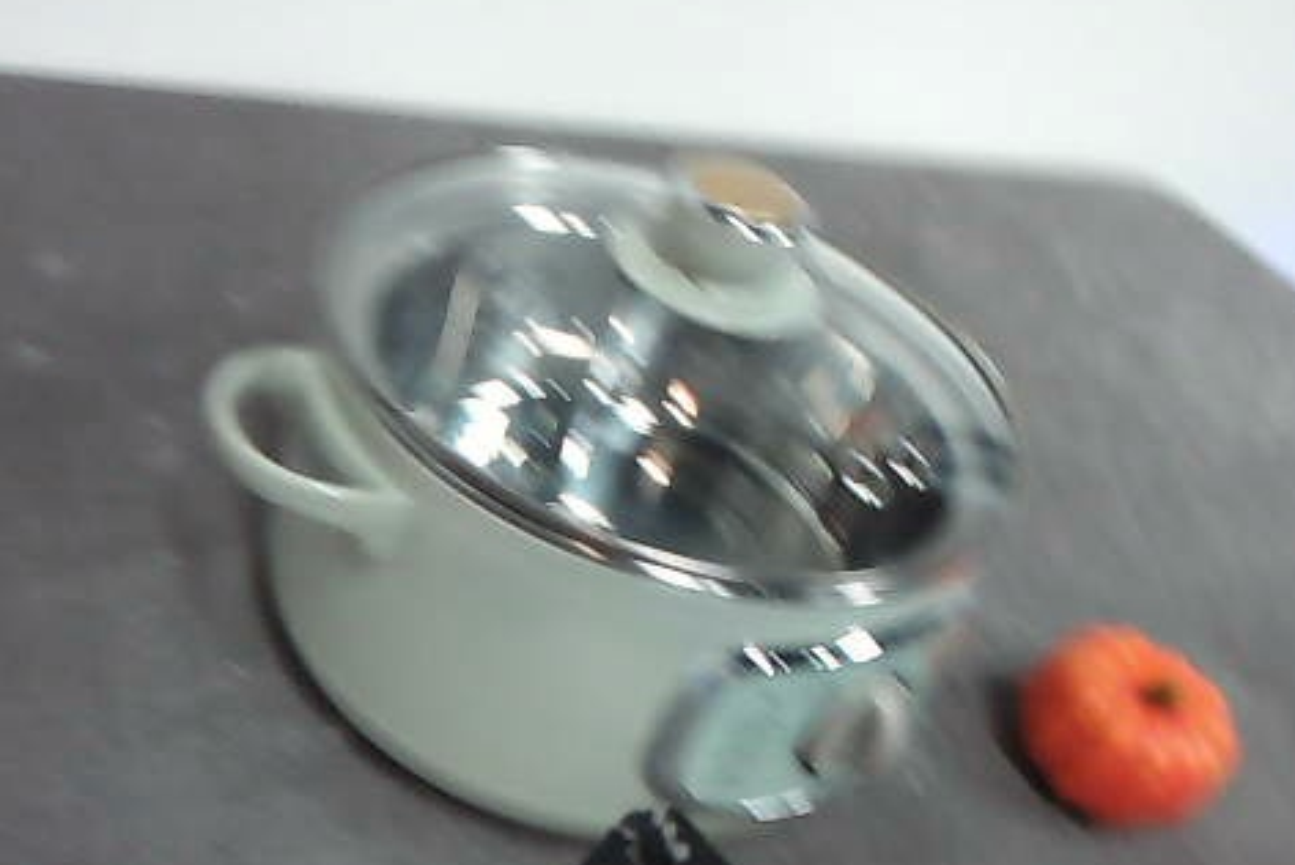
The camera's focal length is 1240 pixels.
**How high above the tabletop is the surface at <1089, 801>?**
16 millimetres.

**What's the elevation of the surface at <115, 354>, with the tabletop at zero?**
0 millimetres.

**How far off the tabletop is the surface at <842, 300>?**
129 millimetres.

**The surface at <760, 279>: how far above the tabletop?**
176 millimetres.

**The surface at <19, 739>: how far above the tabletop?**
0 millimetres.

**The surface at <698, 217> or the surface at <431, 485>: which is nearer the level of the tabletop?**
The surface at <431, 485>.

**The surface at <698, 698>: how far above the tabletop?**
99 millimetres.

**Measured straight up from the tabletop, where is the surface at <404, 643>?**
73 millimetres.

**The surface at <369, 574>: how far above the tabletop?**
88 millimetres.

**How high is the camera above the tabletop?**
343 millimetres.

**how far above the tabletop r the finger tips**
238 millimetres.

